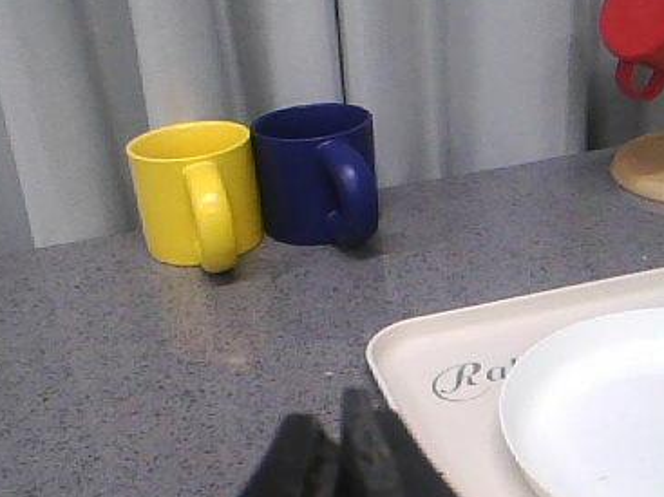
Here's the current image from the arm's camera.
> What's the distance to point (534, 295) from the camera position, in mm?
515 mm.
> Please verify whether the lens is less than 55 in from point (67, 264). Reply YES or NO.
YES.
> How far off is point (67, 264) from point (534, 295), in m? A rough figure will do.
0.34 m.
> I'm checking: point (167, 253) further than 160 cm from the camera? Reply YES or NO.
NO.
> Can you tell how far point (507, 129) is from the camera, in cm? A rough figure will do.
73 cm.
